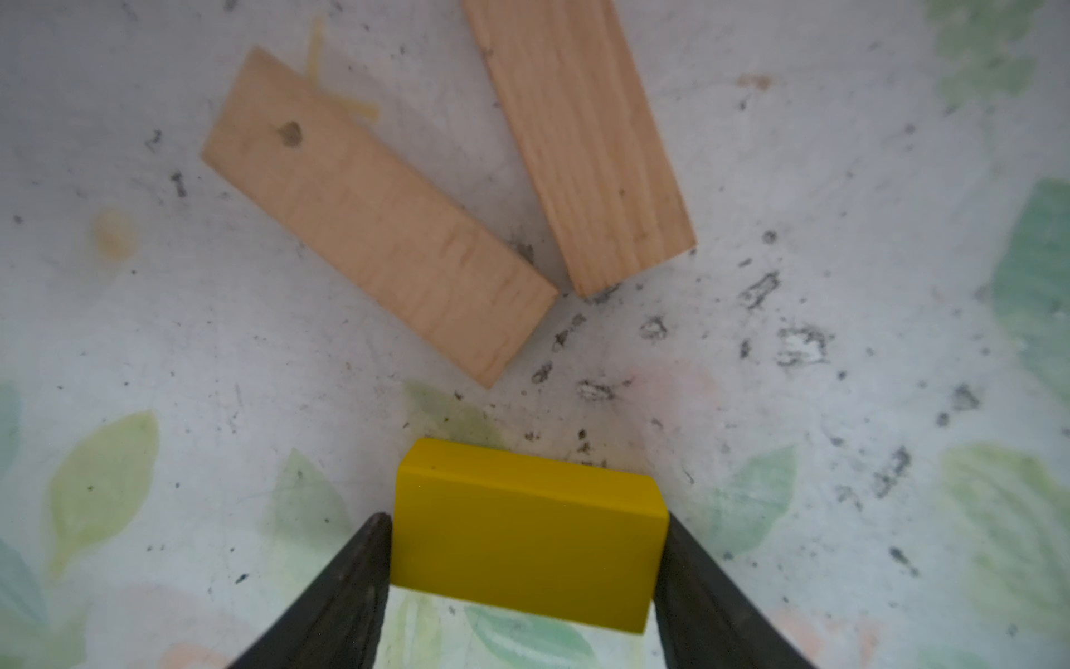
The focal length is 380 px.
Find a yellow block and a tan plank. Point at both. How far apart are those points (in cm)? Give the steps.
Yellow block: at (533, 535), depth ≈ 8.2 cm
Tan plank: at (321, 175), depth ≈ 7.5 cm
Offset in the image plane ≈ 8.3 cm
Depth offset = 8.2 − 7.5 = 0.7 cm
Total distance = √(offset in the image plane² + depth offset²) = √(8.3² + 0.7²) = 8.3 cm
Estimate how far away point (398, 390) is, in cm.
9.7
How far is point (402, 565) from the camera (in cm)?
8.6
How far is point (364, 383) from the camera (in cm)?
9.8
